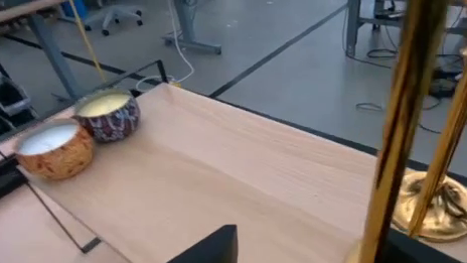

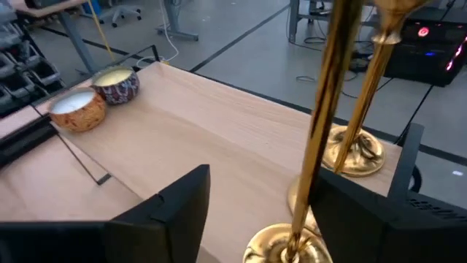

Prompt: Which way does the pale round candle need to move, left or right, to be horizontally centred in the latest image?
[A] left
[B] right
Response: B

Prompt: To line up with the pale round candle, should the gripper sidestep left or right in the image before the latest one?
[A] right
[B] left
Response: B

